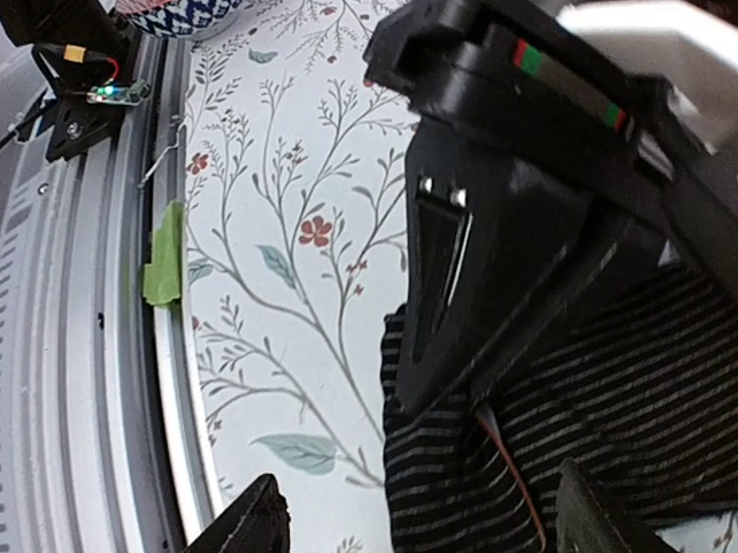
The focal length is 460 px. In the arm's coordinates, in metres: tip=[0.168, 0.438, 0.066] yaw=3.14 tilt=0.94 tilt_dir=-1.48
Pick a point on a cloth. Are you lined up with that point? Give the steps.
Cloth: pixel (664, 395)
Going straight down, the gripper lands at: (440, 493)
Gap right in the picture ≈ 0.079 m
Gap up in the picture ≈ 0.025 m
Picture right, in the arm's axes = (cos(yaw), sin(yaw)) = (cos(3.14), sin(3.14)) = (-1.000, 0.002)
Picture up, in the arm's axes = (-sin(yaw), cos(yaw)) = (-0.002, -1.000)
Move = gap right × picture right + gap up × picture up = 0.079 × (-1.000, 0.002) + 0.025 × (-0.002, -1.000) = (-0.079, -0.025) m
Goal = tip + move = (0.168, 0.438) + (-0.079, -0.025) = (0.089, 0.413) m
Length of the move = √((-0.079)² + (-0.025)²) = 0.083 m
Lined up (within 0.02 m)? 0.083 ≥ 0.02, so no
